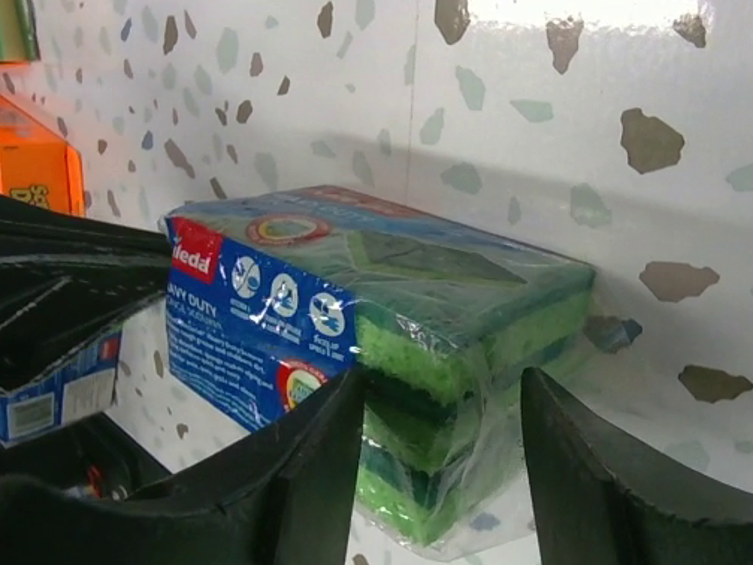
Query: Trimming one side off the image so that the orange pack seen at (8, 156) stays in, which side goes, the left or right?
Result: Right.
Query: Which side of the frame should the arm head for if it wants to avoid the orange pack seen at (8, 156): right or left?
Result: Right.
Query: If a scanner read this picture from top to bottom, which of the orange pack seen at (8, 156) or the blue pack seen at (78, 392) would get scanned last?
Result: The blue pack.
